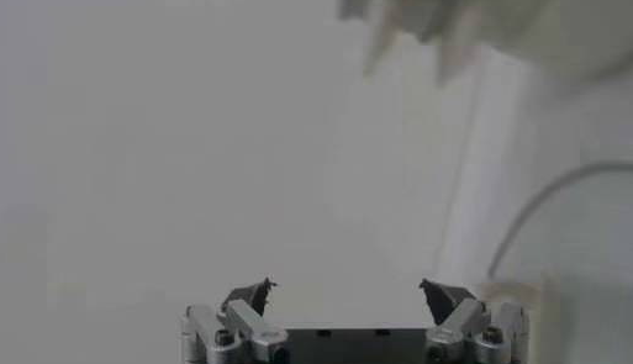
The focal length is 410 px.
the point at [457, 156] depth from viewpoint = 554 millimetres.
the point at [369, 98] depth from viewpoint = 613 millimetres.
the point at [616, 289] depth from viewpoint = 245 millimetres.
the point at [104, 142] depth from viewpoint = 584 millimetres.
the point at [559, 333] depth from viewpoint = 287 millimetres.
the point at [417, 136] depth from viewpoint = 607 millimetres.
